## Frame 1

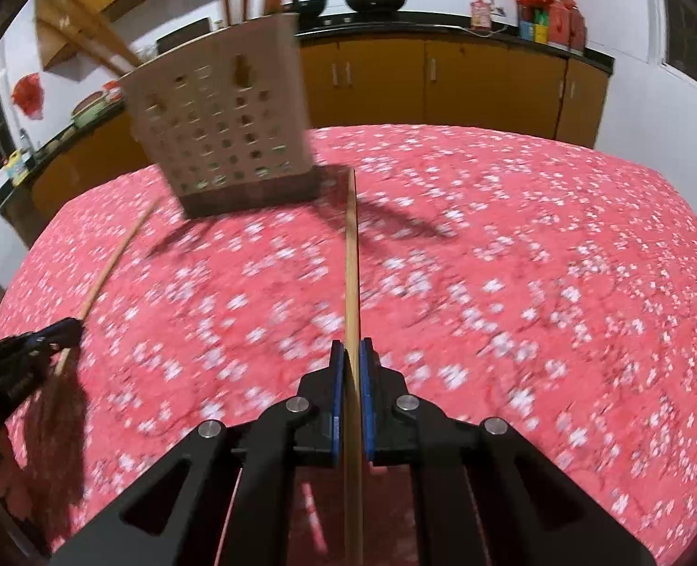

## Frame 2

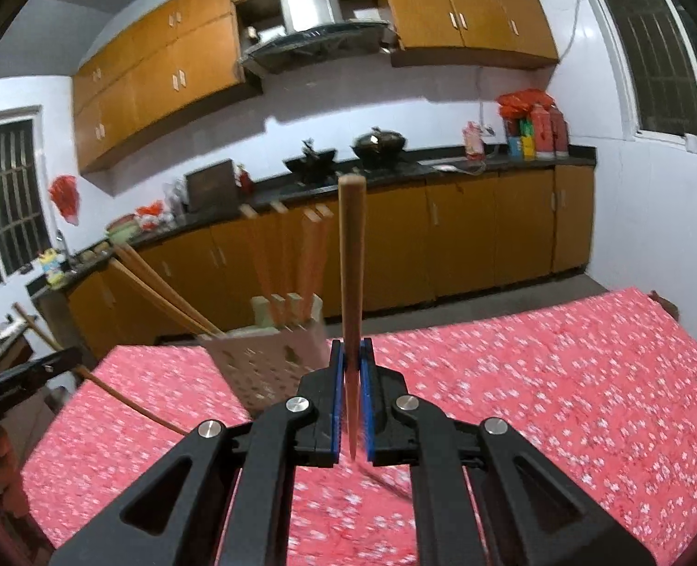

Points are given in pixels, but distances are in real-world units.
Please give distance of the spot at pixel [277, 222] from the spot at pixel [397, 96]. 1.169 m.
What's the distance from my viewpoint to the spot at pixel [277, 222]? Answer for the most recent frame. 1.357 m.
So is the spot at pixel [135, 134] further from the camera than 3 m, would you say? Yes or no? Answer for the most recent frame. No.
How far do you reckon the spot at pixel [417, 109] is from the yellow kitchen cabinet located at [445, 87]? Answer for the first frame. 0.184 m.
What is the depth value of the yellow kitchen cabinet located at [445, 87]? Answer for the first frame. 1.034 m.
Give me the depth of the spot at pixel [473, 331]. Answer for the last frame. 0.413 m.
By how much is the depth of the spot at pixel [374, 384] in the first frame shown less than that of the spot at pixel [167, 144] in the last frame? 1.616 m.
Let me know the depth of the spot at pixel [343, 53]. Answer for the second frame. 1.384 m.
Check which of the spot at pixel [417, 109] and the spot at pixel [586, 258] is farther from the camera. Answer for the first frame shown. The spot at pixel [417, 109].
